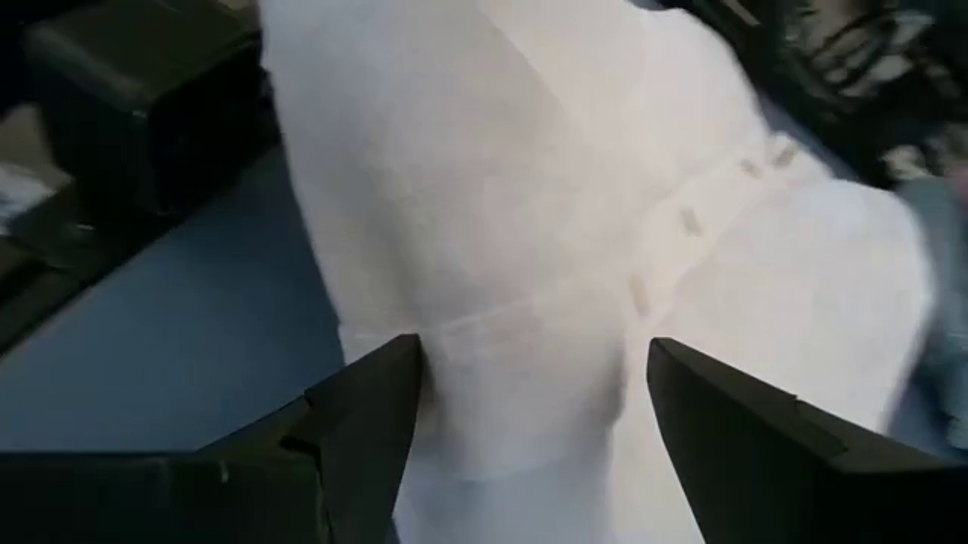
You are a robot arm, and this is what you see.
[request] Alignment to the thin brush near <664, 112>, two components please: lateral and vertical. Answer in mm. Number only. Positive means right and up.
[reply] Not found.
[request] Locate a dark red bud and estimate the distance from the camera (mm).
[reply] Not found.
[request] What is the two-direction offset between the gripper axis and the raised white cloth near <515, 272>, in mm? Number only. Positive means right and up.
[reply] [-4, 17]
